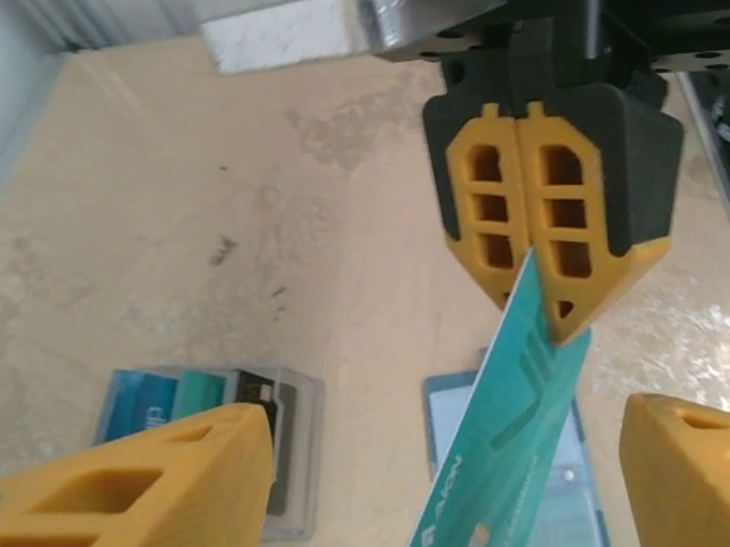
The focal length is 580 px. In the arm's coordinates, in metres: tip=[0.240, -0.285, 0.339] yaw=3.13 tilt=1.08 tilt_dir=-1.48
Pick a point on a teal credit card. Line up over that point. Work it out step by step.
Teal credit card: at (475, 523)
Going straight down, the gripper lands at: (464, 462)
Offset right in the image ≈ 0.000 m
Offset up in the image ≈ -0.009 m
Image right, in the arm's axes = (cos(yaw), sin(yaw)) = (cos(3.13), sin(3.13)) = (-1.000, 0.012)
Image up, in the arm's axes = (-sin(yaw), cos(yaw)) = (-0.012, -1.000)
Move = offset right × image right + offset up × image up = 0.000 × (-1.000, 0.012) + (-0.009) × (-0.012, -1.000) = (0.000, 0.009) m
Target = tip + move = (0.240, -0.285) + (0.000, 0.009) = (0.240, -0.276) m
Length of the move = √(0.000² + 0.009²) = 0.009 m
Lined up to begin with (within 0.02 m)? 0.009 < 0.02, so yes
